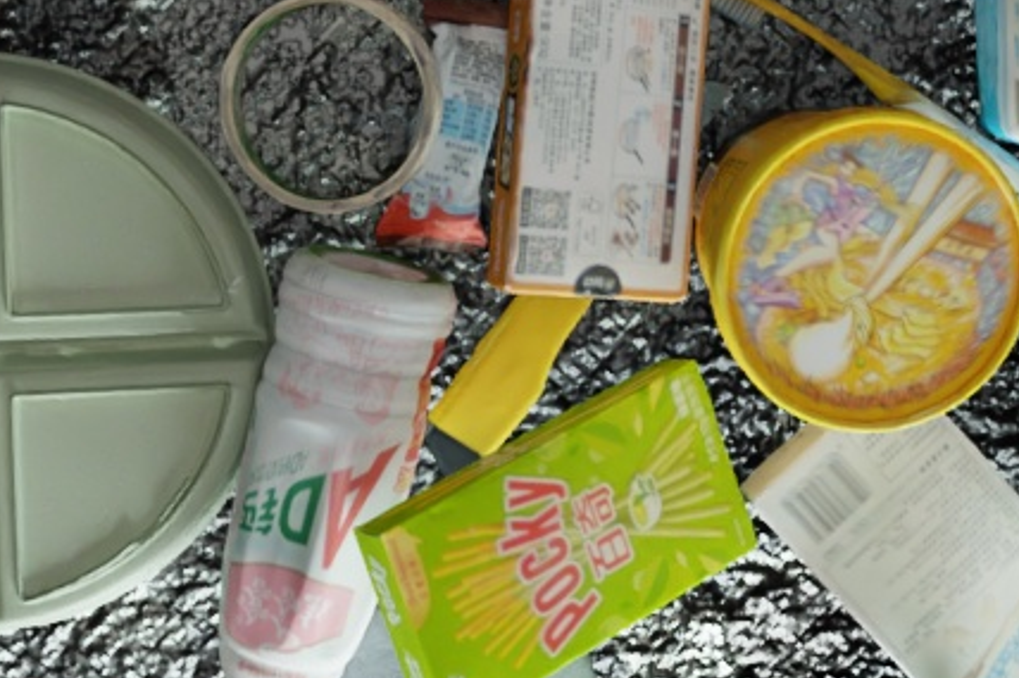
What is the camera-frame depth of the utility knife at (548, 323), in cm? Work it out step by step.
Edge pixels: (716, 85), (438, 475)
Real size across the line of sight ≈ 19.2 cm
Size in the image = sqrt((716 - 438)^2 + (475 - 85)^2) = 479 px
Focal length ≈ 2180 px
Distance = focal length * real size / size in the image = 2180 * 19.2 / 479 = 87.4 cm
